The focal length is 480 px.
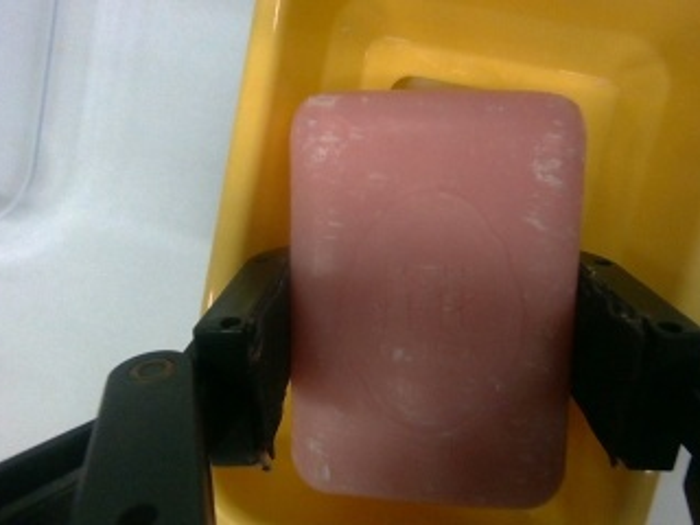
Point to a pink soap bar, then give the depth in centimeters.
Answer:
(436, 296), 7.2 centimeters

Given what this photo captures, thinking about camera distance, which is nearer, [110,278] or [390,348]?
[390,348]

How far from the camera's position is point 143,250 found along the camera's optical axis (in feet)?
0.450

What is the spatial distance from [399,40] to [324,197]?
0.177 ft

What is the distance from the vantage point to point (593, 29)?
95 mm

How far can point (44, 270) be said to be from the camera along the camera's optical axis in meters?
0.142

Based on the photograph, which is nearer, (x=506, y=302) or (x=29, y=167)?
(x=506, y=302)

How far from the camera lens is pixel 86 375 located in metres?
0.144

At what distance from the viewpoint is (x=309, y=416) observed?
80 millimetres

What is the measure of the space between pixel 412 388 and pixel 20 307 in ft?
0.418

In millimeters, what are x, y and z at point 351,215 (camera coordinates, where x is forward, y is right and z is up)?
(73, 0, 7)

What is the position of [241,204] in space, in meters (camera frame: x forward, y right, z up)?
(0.094, -0.021, 0.011)

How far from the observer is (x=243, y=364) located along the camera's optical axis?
2.67 inches

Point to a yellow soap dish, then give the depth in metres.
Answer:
[683, 165], 0.087 metres

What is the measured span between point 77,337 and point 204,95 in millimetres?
79

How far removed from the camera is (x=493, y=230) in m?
0.070

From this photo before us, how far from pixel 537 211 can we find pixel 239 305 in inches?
1.83

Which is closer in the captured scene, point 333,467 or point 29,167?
point 333,467

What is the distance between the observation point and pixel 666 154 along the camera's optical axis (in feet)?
0.301
